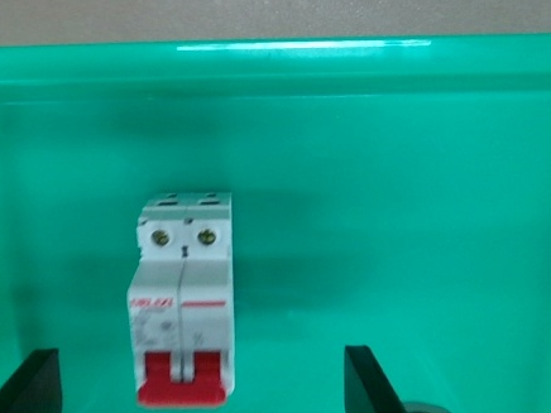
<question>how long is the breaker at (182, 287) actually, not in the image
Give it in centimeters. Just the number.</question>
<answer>8.7</answer>
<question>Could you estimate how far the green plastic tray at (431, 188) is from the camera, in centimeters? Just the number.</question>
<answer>22.1</answer>
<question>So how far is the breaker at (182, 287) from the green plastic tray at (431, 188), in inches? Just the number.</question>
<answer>4.8</answer>
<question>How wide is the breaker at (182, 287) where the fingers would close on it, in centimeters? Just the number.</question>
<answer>3.8</answer>
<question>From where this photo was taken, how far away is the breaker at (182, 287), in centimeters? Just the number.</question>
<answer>17.7</answer>
